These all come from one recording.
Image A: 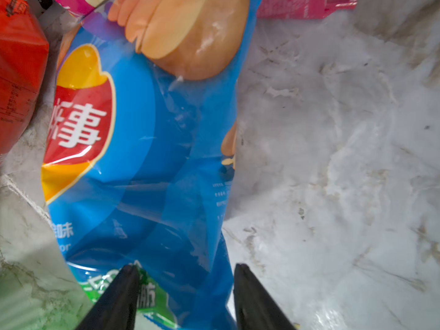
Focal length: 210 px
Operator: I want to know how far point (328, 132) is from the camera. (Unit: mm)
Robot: 158 mm
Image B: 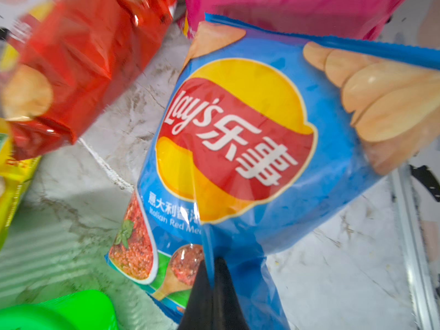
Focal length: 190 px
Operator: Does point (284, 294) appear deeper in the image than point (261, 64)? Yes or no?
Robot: Yes
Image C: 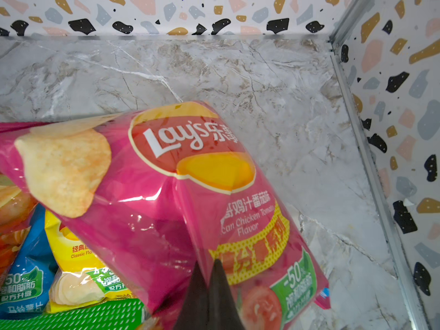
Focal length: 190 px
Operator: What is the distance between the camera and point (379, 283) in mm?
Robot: 323 mm
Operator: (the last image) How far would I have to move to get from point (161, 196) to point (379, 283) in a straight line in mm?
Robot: 404 mm
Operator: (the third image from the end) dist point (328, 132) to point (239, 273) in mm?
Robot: 114 mm
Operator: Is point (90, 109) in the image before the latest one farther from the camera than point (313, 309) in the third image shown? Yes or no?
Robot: No
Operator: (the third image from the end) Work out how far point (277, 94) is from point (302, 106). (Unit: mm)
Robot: 19 mm
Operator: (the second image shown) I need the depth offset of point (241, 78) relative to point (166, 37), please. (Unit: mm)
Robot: -161 mm
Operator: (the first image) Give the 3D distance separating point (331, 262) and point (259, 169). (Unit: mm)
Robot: 78 mm
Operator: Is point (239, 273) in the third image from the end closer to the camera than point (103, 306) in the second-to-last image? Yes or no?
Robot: Yes
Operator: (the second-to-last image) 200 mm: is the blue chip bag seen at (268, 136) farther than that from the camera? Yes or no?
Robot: No
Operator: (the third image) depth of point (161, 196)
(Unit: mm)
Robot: 103 mm
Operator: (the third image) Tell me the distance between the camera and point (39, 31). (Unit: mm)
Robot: 444 mm
